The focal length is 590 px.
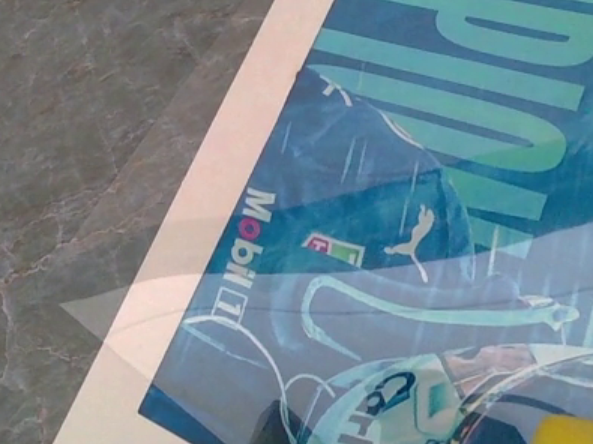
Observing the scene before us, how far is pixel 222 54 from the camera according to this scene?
0.255 metres

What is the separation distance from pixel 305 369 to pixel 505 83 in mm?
128

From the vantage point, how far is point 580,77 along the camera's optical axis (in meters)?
0.220

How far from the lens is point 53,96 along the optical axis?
10.55 inches

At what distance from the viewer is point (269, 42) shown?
249 millimetres

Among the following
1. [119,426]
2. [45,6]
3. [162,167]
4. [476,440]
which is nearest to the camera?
[476,440]

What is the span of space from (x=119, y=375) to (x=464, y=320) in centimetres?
12.7

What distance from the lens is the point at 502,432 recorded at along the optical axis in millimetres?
191

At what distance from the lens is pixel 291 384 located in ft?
0.678

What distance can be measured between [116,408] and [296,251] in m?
0.090

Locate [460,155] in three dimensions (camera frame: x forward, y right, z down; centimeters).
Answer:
(22.0, 5.9, -2.4)

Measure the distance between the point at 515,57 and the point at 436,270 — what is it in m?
0.086

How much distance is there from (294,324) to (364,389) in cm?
3.2

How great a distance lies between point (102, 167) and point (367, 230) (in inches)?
4.65

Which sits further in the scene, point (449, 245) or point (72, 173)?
point (72, 173)

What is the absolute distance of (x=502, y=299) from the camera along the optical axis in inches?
7.98

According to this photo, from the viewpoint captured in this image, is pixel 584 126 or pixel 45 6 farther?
pixel 45 6

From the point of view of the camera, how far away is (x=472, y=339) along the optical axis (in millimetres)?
201

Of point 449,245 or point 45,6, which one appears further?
point 45,6

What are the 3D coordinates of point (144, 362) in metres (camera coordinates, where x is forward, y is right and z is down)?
(0.219, -0.058, 0.054)

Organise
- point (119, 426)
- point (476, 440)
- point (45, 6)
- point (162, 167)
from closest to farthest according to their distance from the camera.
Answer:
1. point (476, 440)
2. point (119, 426)
3. point (162, 167)
4. point (45, 6)

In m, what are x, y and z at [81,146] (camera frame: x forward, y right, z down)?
(0.256, -0.097, -0.034)

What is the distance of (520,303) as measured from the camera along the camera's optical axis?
0.660 feet
